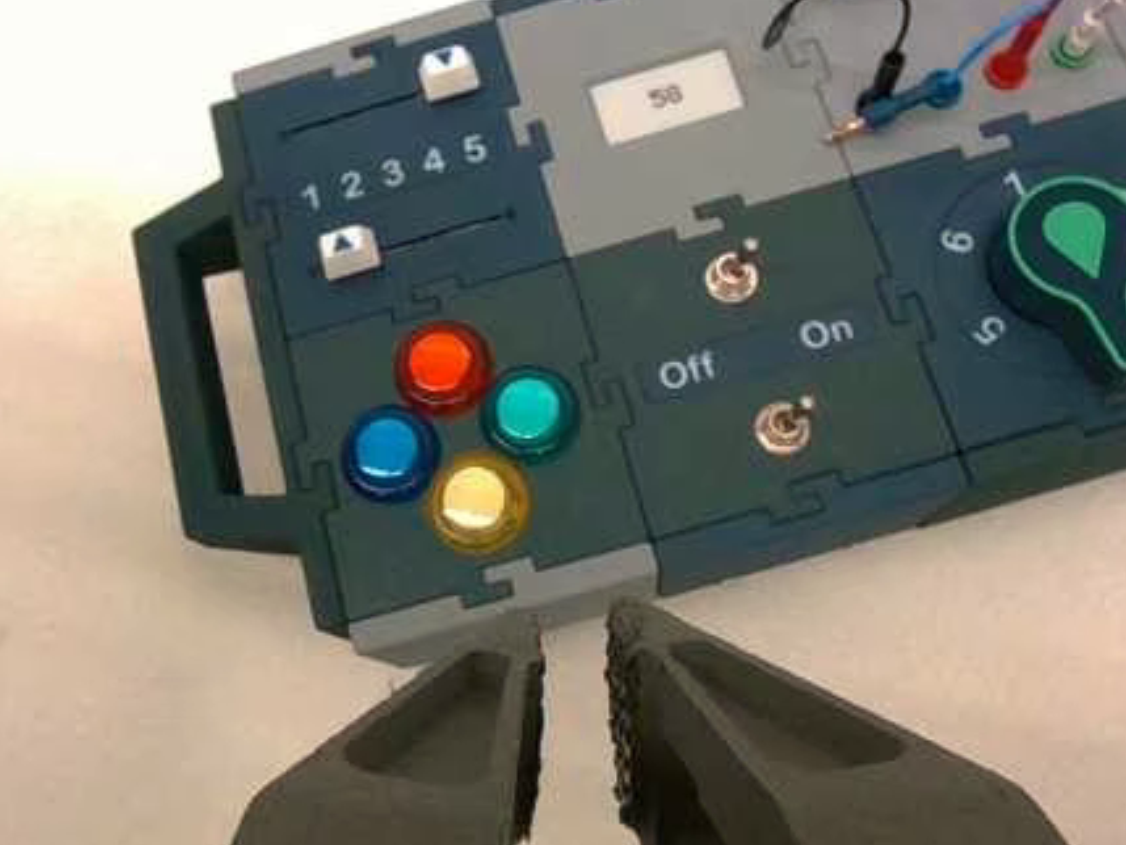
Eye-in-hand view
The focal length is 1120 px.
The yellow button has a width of 31 mm.
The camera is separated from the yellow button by 349 mm.
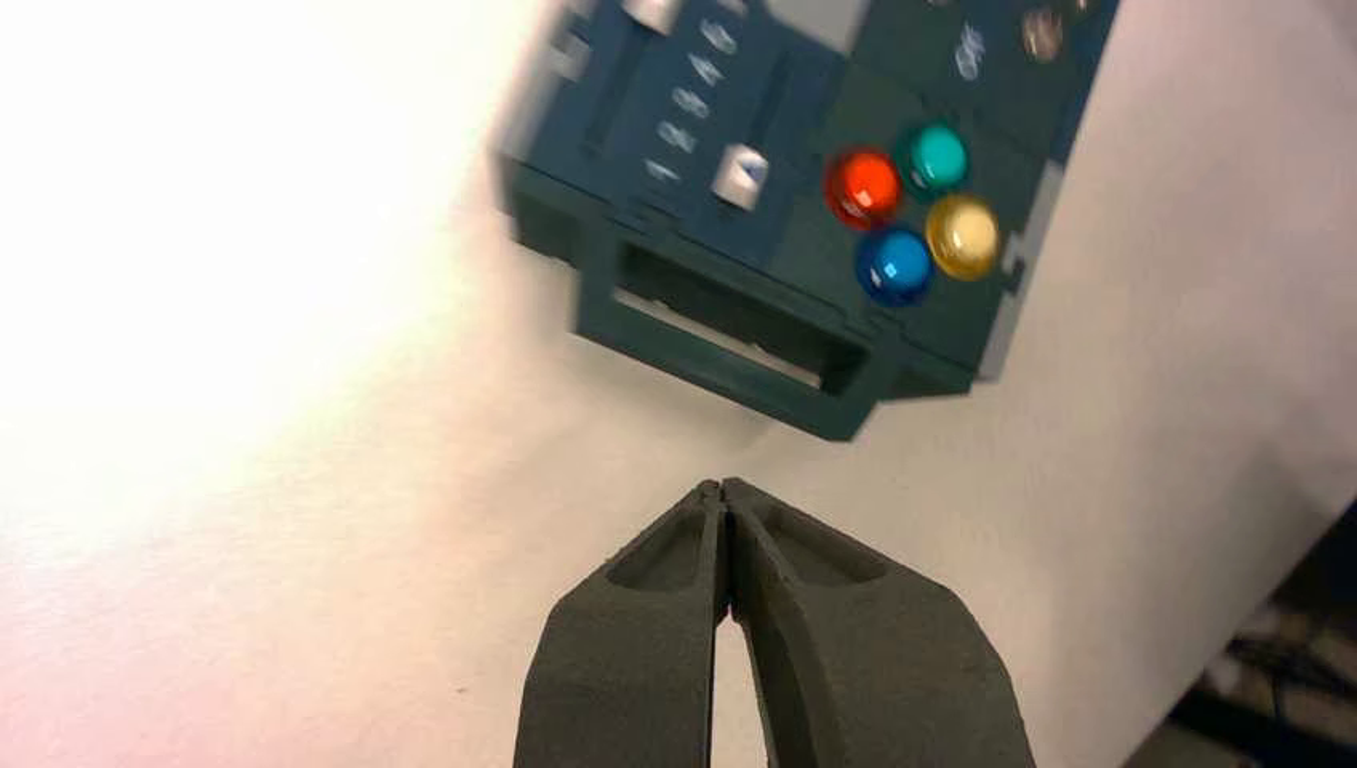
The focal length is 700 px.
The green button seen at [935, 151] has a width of 23 mm.
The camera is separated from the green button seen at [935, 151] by 277 mm.
